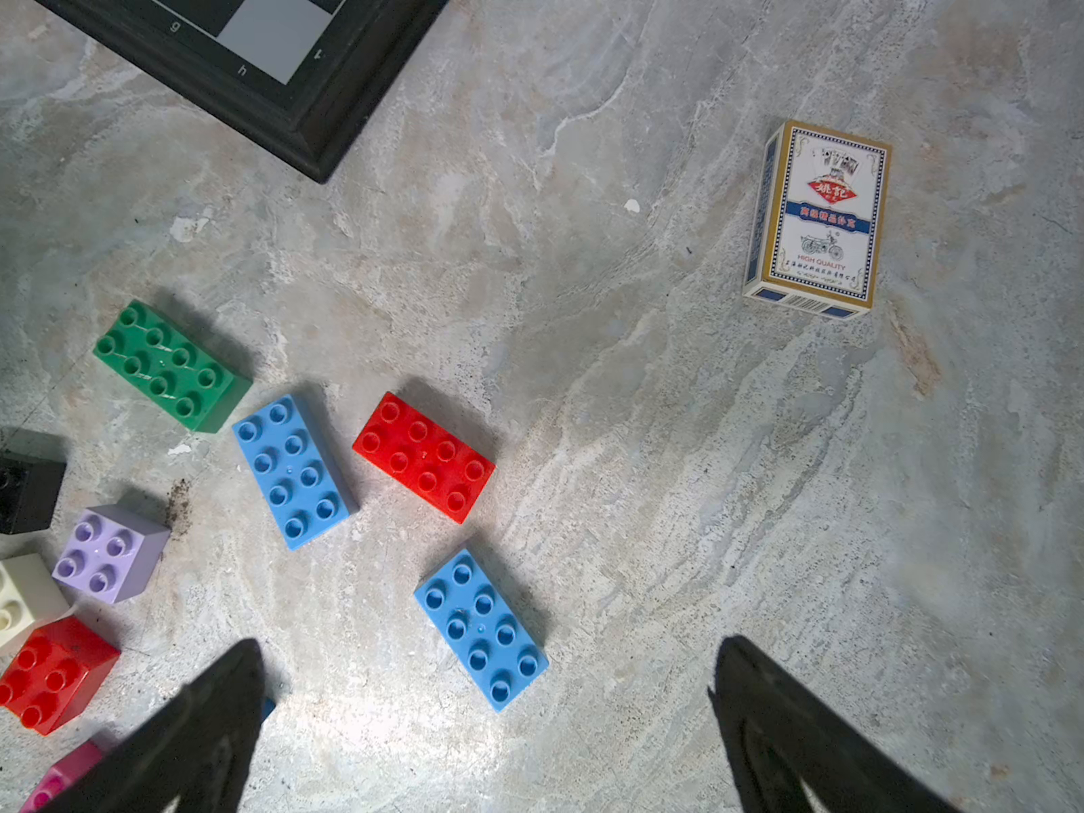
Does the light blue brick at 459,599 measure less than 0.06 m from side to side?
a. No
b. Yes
b.
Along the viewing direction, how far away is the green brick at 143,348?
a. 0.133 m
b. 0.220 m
b.
